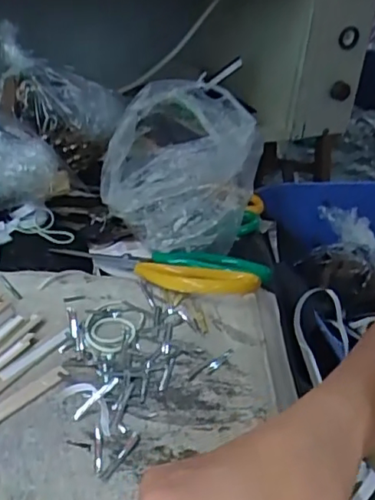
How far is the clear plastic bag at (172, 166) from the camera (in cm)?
51.6
